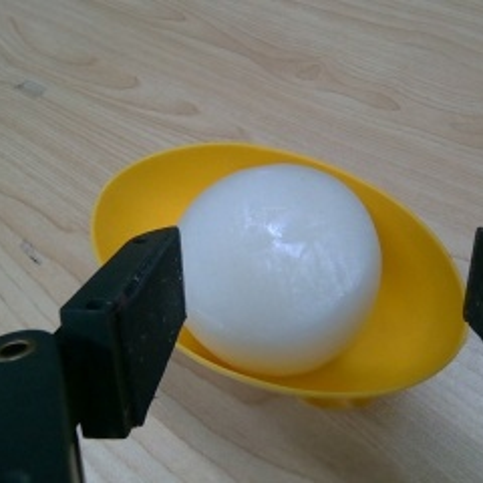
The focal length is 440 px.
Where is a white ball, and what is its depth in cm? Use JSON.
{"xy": [282, 254], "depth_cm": 12.4}
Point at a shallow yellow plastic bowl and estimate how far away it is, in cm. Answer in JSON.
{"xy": [409, 341], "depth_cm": 13.2}
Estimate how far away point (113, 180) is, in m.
0.157
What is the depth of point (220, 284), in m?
0.123
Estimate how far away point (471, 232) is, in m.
0.195
